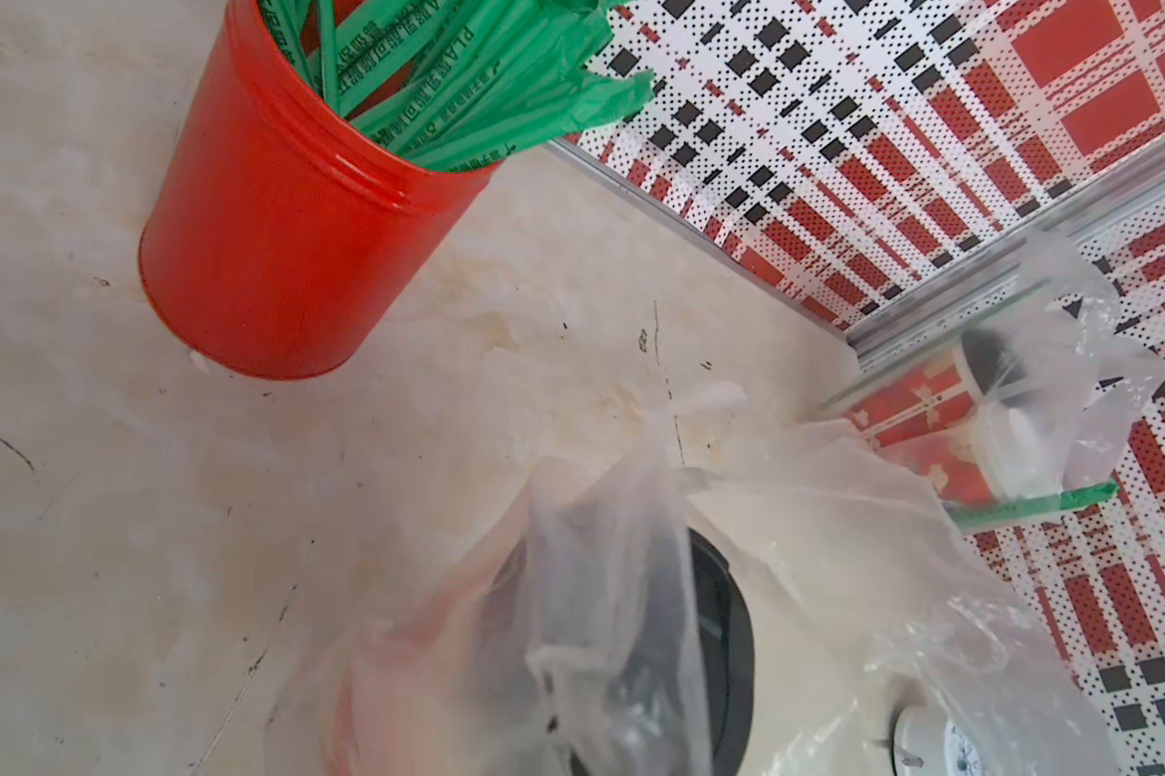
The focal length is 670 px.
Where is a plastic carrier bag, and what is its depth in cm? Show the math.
Pixel: (1058, 380)
Opposite edges: (956, 335), (1115, 465)
Size in pixels = √((1115 − 956)² + (465 − 335)²) = 205 px
True size ≈ 15.6 cm
Depth = focal length × true size ÷ size in pixels = 670 × 15.6 ÷ 205 = 51.0 cm
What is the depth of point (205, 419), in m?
0.30
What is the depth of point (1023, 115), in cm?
64.9
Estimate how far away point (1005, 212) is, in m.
0.75
